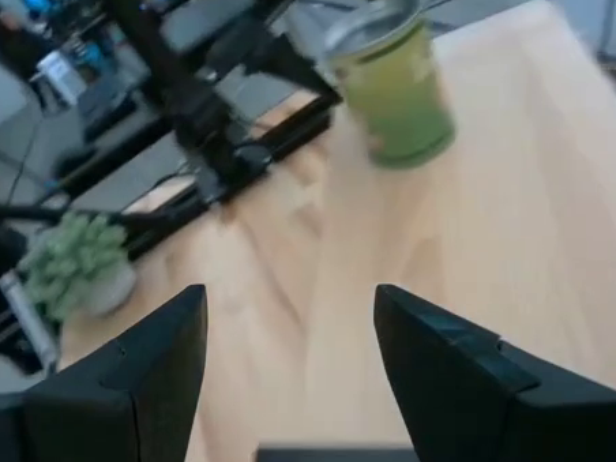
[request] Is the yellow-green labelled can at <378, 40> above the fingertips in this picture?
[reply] Yes.
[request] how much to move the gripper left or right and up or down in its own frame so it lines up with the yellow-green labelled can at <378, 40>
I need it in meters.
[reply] Move 0.068 m right and 0.068 m up.
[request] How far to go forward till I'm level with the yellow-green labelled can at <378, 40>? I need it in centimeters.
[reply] 21.5 cm forward.
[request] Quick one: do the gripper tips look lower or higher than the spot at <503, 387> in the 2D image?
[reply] The gripper tips are higher in the 2D image.
